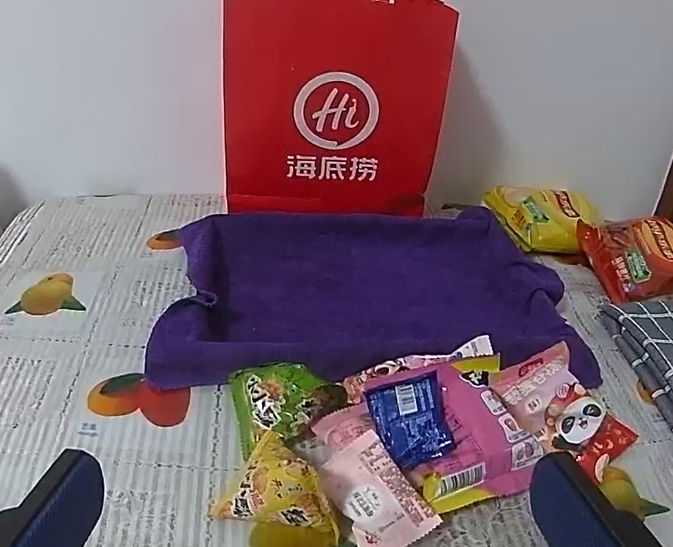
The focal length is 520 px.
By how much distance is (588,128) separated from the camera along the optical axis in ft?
2.185

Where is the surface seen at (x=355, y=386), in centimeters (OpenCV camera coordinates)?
(1.4, 8.5, 38.1)

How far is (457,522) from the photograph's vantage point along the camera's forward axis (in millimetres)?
309

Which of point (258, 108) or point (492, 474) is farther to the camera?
point (258, 108)

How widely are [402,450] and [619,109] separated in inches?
24.42

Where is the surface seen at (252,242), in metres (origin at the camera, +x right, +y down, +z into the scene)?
(-0.088, -0.033, 0.535)

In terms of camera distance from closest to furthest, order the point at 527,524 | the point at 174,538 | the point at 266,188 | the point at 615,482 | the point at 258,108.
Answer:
the point at 174,538 < the point at 527,524 < the point at 615,482 < the point at 258,108 < the point at 266,188

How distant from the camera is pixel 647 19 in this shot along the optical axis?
0.573m

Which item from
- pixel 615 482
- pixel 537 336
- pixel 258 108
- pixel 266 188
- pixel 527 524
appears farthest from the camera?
pixel 266 188

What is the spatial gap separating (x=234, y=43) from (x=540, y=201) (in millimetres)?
411

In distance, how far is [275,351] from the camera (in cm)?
38.1

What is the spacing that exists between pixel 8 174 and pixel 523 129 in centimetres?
71.6

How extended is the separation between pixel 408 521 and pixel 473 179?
20.44 inches

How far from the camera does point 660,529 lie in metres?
0.297

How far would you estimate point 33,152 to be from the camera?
59.4 cm

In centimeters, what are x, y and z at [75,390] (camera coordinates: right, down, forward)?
(-20.9, 9.1, 36.6)

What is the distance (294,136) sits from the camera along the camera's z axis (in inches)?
20.25

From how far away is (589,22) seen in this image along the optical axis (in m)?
0.577

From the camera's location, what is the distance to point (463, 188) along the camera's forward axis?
70.1cm

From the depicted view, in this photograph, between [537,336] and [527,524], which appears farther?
[537,336]

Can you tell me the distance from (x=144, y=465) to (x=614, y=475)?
0.357 meters

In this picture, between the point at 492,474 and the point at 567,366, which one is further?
the point at 567,366

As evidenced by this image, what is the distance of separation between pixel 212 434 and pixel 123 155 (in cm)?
42.4
